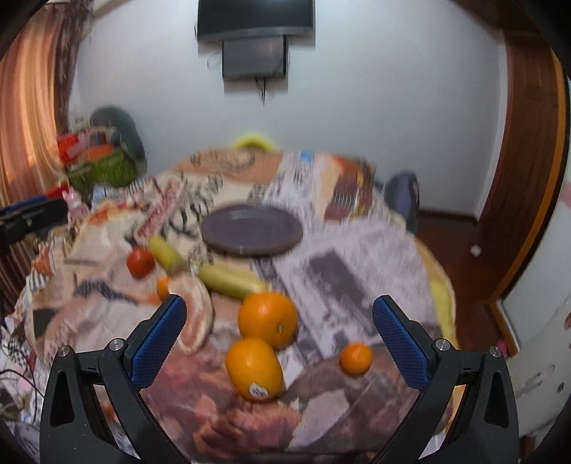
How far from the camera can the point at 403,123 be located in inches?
46.90

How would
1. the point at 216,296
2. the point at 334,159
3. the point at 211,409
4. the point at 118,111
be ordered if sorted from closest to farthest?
the point at 211,409 < the point at 216,296 < the point at 334,159 < the point at 118,111

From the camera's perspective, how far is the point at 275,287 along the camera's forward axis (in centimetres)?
30.8

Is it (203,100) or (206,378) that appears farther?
(203,100)

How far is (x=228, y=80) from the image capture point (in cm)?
112.8

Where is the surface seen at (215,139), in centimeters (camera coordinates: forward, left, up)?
(137.0, 44.1, 67.0)

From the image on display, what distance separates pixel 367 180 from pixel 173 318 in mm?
667

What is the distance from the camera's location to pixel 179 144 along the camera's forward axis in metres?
1.387

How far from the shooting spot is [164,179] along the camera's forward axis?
556mm

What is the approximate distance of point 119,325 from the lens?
21.4cm

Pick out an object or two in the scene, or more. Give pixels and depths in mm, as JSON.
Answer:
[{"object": "empty plate", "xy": [252, 227], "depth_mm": 422}, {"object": "newspaper-print cloth", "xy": [357, 250], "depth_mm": 372}, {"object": "white sticker", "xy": [258, 391], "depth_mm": 149}]

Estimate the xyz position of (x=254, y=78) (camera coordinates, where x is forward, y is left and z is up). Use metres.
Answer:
(1.118, 0.151, 0.989)

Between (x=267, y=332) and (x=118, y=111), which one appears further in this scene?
(x=118, y=111)

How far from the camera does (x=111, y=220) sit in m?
0.394

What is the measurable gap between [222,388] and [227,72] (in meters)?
1.452

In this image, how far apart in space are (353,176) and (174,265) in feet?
1.753

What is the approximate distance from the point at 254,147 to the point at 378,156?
0.858m

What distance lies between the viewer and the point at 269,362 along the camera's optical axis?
0.167 m
